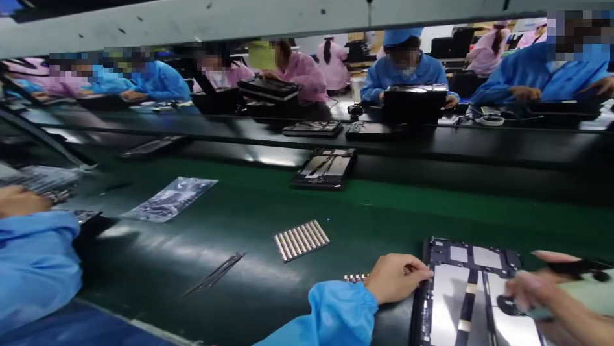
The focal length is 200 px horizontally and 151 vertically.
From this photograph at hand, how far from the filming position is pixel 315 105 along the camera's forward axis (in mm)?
1286

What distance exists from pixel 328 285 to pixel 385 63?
1329 millimetres

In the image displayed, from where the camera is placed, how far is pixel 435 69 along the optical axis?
96.3 centimetres

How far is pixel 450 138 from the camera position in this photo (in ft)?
2.524

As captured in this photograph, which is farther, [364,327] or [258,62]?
[258,62]

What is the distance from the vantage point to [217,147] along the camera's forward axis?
3.310 ft

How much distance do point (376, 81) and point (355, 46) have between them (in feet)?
9.486

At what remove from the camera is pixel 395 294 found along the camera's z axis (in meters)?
0.225

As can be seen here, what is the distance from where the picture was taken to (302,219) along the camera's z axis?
0.483 metres

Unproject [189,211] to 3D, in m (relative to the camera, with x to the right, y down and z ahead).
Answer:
(-0.287, 0.137, 0.614)

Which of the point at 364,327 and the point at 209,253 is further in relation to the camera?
the point at 209,253

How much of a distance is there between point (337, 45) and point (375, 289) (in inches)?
158.89

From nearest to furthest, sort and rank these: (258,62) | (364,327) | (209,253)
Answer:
1. (364,327)
2. (209,253)
3. (258,62)

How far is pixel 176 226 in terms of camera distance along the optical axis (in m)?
0.571

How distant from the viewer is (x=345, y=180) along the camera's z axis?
1.890ft

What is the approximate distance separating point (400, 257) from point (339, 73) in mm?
4043

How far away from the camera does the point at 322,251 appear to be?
392mm

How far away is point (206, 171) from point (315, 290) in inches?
25.01

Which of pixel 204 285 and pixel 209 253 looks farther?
pixel 209 253

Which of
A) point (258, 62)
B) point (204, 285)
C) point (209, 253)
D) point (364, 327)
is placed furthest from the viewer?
point (258, 62)

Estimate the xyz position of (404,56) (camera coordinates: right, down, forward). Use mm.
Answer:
(436, -683, 867)

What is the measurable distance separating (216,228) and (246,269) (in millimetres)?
166

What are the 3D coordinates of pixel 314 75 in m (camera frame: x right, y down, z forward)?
(0.065, -0.704, 1.200)
